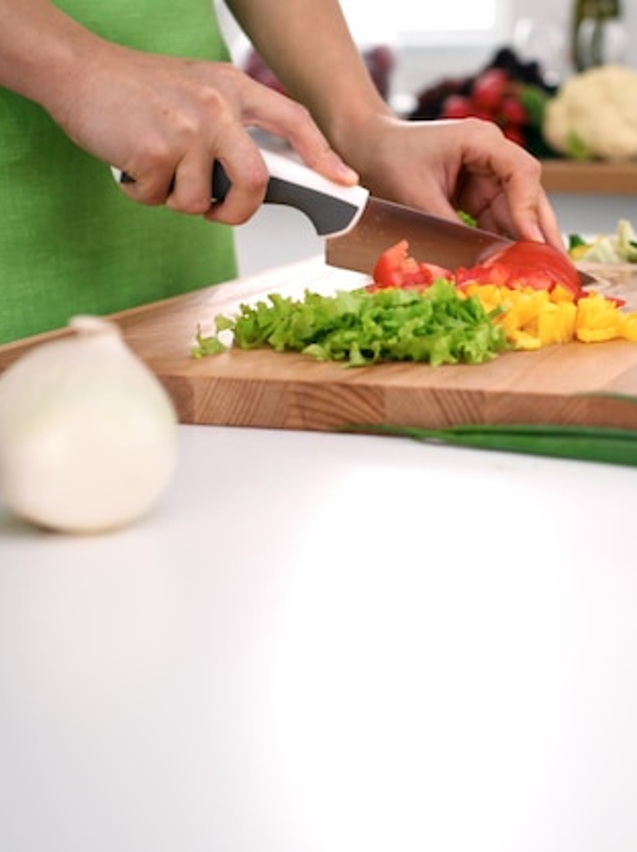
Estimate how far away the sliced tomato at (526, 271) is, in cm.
151.3
